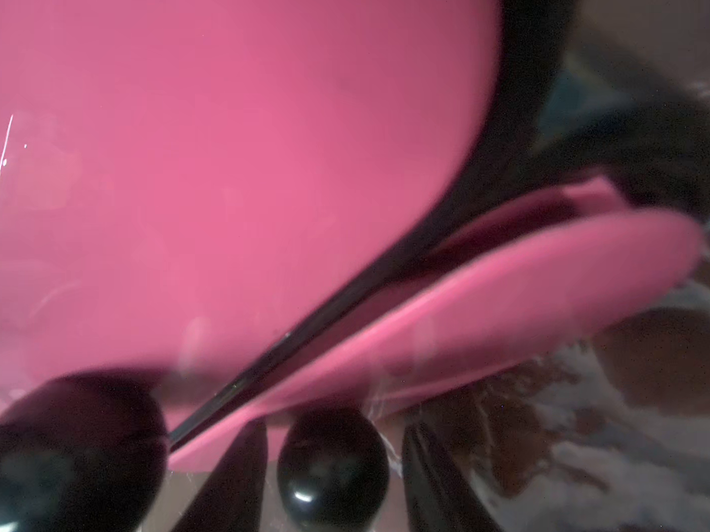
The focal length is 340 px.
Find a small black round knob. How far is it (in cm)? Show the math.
Position in the image: (331, 470)
Edge pixels: (277, 478), (388, 474)
Apparent span = sqrt((388 - 277)**2 + (478 - 474)**2) = 111 px
Real span ~ 2.7 cm
Depth = focal length * real span / apparent span = 340 * 2.7 / 111 = 8.3 cm
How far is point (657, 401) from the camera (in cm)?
7.1
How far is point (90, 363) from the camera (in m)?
0.07
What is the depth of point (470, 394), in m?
0.10
